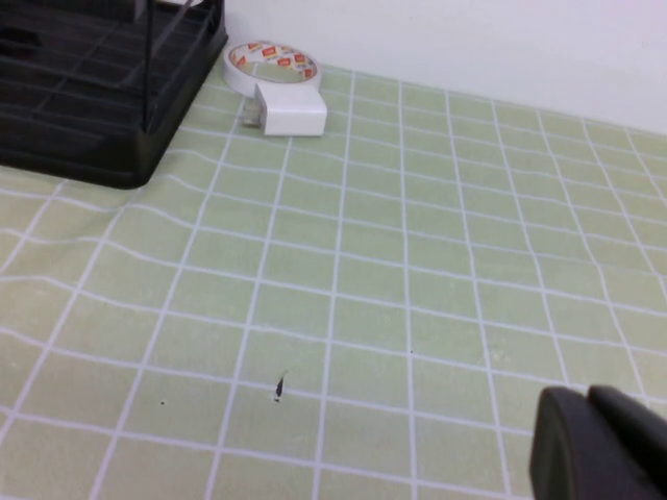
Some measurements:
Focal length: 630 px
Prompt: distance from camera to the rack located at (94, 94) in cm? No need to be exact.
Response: 44

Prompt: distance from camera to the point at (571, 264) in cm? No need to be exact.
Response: 48

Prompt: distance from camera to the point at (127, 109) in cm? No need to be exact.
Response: 43

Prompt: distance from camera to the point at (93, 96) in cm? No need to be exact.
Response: 44

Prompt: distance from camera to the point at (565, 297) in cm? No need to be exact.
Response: 45

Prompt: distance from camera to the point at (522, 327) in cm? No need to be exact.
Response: 42

